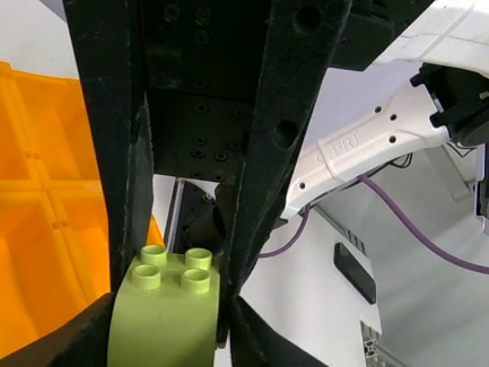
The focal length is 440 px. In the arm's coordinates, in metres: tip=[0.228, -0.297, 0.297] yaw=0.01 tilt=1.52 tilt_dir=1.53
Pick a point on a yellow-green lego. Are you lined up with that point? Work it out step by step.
Yellow-green lego: pixel (162, 340)
Going straight down, the gripper lands at: (171, 302)
Offset right in the picture ≈ -0.007 m
Offset up in the picture ≈ -0.018 m
Picture right, in the arm's axes = (cos(yaw), sin(yaw)) = (cos(0.01), sin(0.01)) = (1.000, 0.010)
Picture up, in the arm's axes = (-sin(yaw), cos(yaw)) = (-0.010, 1.000)
Move = offset right × picture right + offset up × picture up = -0.007 × (1.000, 0.010) + (-0.018) × (-0.010, 1.000) = (-0.007, -0.018) m
Target = tip + move = (0.228, -0.297) + (-0.007, -0.018) = (0.221, -0.315) m
Length of the move = √((-0.007)² + (-0.018)²) = 0.019 m
Lined up (within 0.02 m)? 0.019 < 0.02, so yes
